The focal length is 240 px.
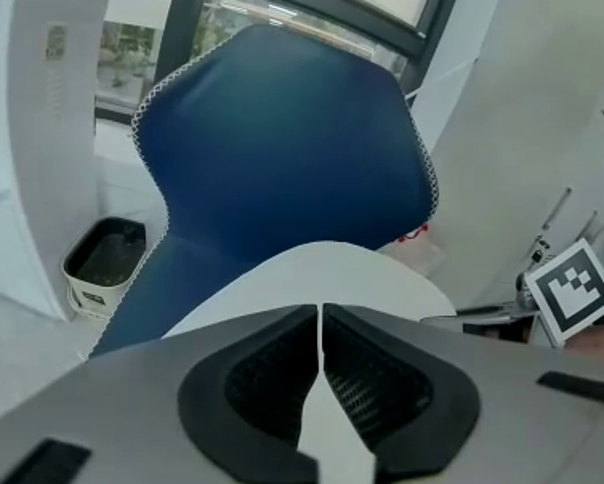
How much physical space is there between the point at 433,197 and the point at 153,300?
0.476 metres

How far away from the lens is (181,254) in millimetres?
430

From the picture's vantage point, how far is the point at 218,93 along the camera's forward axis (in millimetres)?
301

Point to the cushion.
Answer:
(289, 149)

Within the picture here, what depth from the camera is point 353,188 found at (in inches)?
14.76

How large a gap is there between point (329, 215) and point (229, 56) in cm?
29.9

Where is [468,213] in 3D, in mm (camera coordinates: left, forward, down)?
(-470, 598, -61)

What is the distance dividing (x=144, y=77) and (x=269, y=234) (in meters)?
0.968

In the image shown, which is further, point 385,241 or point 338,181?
point 385,241

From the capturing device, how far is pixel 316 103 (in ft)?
1.061

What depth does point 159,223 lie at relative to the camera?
1.985ft

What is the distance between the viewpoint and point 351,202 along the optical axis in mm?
388

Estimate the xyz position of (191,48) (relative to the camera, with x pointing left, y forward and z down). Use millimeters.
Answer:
(452, 711, -718)

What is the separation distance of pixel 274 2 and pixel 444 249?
1082mm

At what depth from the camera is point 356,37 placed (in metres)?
0.750

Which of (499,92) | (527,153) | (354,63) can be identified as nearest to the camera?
(354,63)

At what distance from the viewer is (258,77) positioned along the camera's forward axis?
11.91 inches

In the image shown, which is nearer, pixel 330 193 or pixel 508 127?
pixel 330 193
